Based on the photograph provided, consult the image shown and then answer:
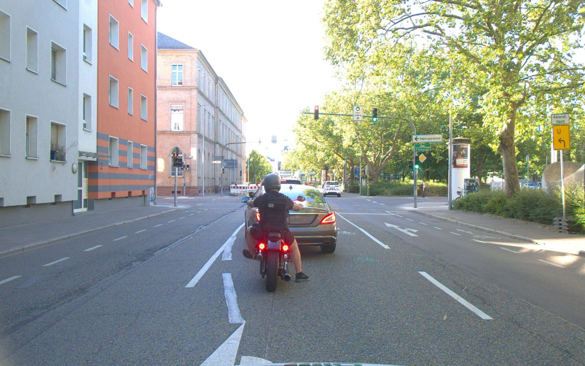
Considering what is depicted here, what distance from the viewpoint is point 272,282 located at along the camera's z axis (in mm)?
6655

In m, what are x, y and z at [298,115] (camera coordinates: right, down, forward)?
(0.23, -9.48, 75.38)

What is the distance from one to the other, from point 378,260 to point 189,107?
41272mm

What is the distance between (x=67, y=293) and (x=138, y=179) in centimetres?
2140

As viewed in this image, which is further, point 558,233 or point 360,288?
point 558,233

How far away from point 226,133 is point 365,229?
183 feet

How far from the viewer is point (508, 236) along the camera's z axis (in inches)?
593

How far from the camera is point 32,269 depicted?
29.2ft

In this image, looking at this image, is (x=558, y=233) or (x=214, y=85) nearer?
(x=558, y=233)

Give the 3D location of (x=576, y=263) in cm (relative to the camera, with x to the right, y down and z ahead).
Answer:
(561, 160, 991)

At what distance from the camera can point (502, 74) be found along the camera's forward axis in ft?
61.5

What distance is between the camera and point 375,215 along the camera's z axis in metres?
22.9

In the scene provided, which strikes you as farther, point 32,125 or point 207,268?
point 32,125

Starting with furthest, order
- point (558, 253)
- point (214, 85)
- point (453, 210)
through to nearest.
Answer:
1. point (214, 85)
2. point (453, 210)
3. point (558, 253)

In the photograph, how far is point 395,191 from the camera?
174 ft

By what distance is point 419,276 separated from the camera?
8.13 metres

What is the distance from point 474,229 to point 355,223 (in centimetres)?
420

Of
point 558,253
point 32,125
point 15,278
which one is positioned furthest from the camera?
point 32,125

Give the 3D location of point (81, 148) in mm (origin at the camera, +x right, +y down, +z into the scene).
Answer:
(-8842, -1204, 20135)

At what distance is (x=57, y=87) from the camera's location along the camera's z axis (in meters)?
18.0

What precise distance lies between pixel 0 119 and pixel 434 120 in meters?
42.5

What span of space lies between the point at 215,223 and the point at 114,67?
10419 mm

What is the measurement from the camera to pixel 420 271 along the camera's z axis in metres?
8.64
